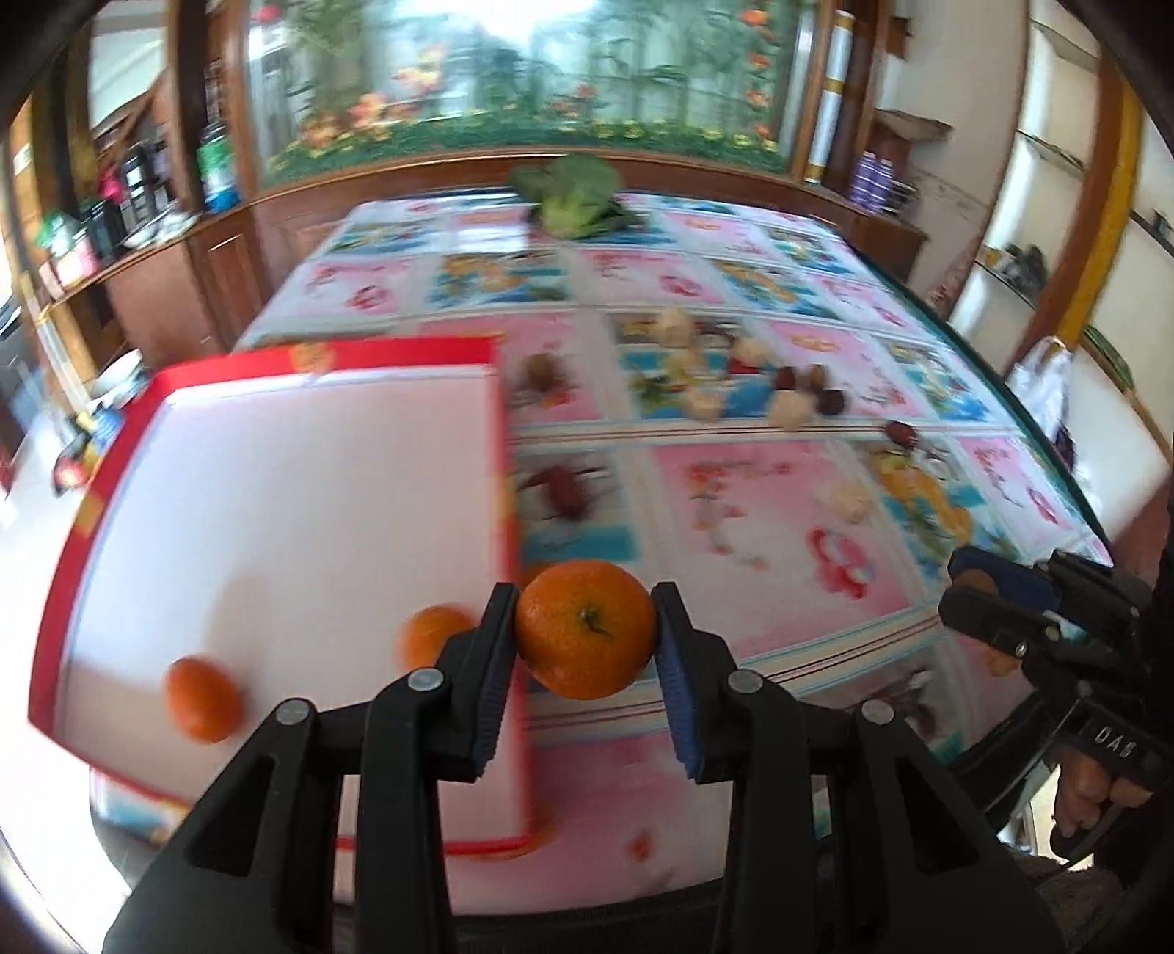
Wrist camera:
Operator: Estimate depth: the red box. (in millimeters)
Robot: roughly 197 mm
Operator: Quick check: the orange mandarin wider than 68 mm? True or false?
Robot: false
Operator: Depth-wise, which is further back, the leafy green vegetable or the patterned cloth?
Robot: the leafy green vegetable
